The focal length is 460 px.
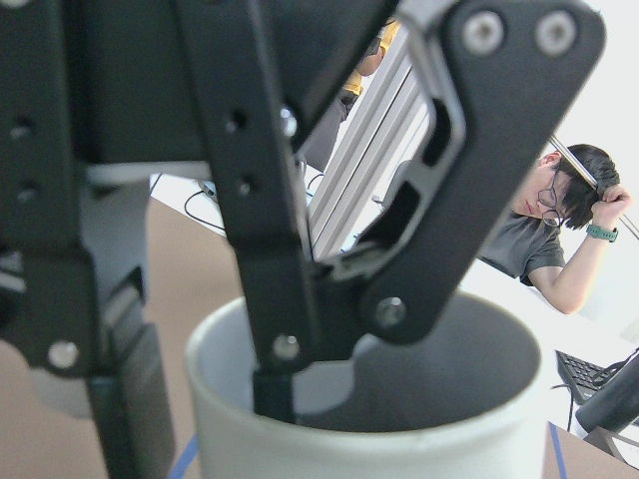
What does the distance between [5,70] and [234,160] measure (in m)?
0.042

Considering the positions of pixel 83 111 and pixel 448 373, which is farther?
pixel 448 373

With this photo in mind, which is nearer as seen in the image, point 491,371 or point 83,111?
point 83,111

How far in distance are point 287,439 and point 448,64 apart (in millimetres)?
75

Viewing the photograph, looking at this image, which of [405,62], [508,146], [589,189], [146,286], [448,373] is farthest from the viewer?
[589,189]

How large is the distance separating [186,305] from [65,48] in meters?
0.462

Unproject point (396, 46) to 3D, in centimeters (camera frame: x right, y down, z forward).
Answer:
(7.9, -19.9, 47.8)

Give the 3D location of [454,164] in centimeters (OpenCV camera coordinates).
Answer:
(2.4, -1.3, 8.4)

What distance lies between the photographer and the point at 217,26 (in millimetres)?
78

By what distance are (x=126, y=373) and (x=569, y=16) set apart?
0.109 m

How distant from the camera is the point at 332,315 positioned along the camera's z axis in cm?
9.6

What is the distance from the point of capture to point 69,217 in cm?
8.7

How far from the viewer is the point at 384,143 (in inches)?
20.57

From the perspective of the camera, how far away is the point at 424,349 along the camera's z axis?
0.150 metres

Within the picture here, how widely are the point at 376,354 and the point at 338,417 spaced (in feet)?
0.088

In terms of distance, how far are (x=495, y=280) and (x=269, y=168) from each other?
125.0 centimetres

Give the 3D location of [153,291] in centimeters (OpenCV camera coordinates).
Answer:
(-18.6, 6.0, 51.4)

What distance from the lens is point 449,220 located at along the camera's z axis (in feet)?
0.286

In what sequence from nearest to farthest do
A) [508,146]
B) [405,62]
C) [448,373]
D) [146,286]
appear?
[508,146] → [146,286] → [448,373] → [405,62]

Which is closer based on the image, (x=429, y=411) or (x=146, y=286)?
(x=146, y=286)

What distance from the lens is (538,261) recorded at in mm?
1325

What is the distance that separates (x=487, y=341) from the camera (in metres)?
0.136

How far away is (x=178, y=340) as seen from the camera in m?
0.473
